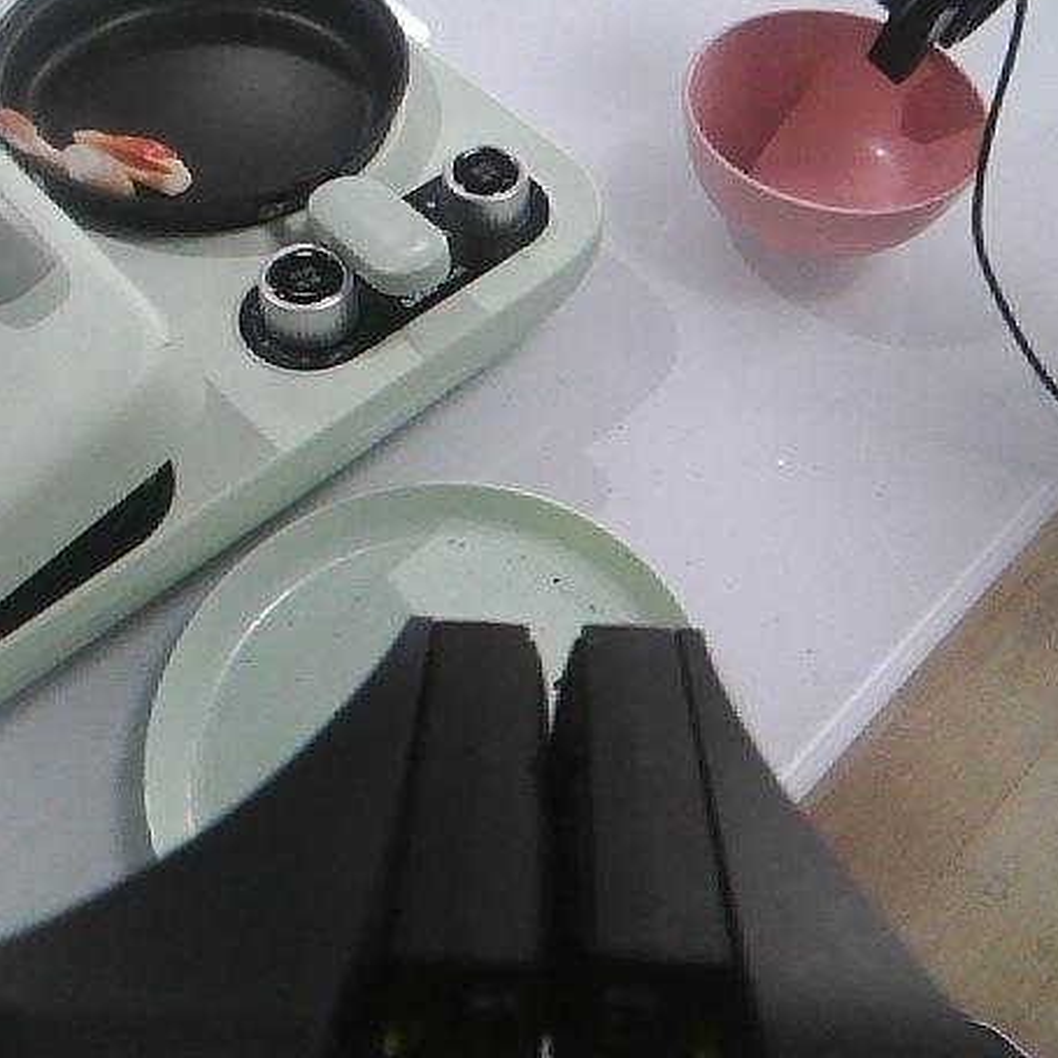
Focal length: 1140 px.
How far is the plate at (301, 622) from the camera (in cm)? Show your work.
Real size ≈ 16.4 cm
Opposite edges: (150, 720), (598, 526)
Size in the image = √((598 − 150)² + (720 − 526)²) = 488 px
Distance = focal length × real size / size in the image = 1140 × 16.4 / 488 = 38.3 cm
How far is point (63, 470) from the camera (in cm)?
31.1
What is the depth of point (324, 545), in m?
0.414
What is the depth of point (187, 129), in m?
0.478
